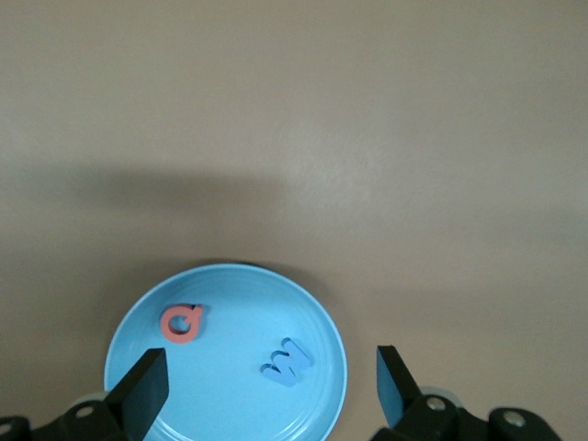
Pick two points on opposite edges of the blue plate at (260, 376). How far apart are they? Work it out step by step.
True span: about 18.8 cm
Edges: (108, 352), (344, 352)
Span in pixels = 344 - 108 = 236 px
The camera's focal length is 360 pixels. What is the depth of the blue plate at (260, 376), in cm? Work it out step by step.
Distance = focal length * true span / span in pixels = 360 * 18.8 / 236 = 28.7 cm
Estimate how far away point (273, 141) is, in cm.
29.8
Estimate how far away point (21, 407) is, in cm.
30.0
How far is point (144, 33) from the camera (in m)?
0.280
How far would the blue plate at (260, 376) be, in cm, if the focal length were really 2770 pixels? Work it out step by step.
Distance = focal length * true span / span in pixels = 2770 * 18.8 / 236 = 220.7 cm
